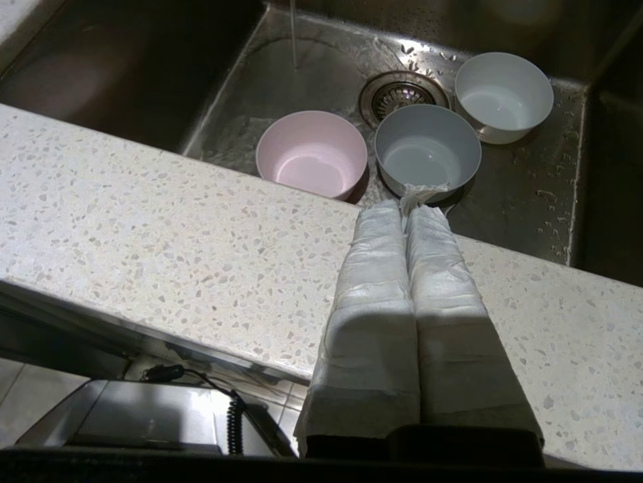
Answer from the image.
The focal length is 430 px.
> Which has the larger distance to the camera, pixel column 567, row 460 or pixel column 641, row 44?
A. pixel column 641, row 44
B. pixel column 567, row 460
A
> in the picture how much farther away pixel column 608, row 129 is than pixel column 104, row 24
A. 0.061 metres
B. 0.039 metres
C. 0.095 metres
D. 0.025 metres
A
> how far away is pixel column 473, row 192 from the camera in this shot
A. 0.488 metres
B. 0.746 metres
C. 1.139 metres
A
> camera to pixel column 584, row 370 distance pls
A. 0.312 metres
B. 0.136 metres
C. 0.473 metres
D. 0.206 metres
D
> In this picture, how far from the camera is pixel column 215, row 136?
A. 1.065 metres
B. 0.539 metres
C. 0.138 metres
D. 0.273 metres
B
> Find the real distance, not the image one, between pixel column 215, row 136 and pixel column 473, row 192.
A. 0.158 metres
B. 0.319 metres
B
